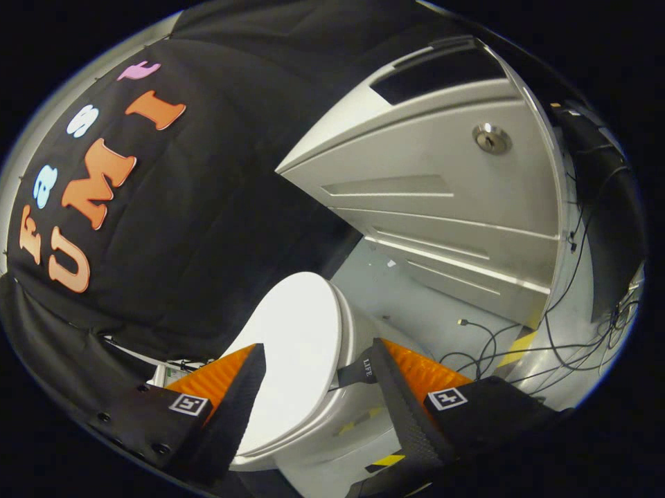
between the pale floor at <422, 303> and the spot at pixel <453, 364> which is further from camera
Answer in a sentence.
Between the pale floor at <422, 303> and the spot at pixel <453, 364>, the more distant from the lens is the pale floor at <422, 303>.
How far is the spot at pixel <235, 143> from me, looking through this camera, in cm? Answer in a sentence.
Relative to the camera, the spot at pixel <235, 143> sits at a depth of 71.4 cm.
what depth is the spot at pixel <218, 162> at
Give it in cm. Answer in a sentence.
The camera is separated from the spot at pixel <218, 162> by 71.5 cm.
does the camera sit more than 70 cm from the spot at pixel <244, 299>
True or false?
true
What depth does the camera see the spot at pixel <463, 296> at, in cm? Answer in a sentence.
The distance between the lens and the spot at pixel <463, 296> is 38.6 cm.
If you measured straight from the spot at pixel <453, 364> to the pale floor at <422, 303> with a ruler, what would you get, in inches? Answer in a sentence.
The 3D distance between the spot at pixel <453, 364> and the pale floor at <422, 303> comes to 8.4 in.
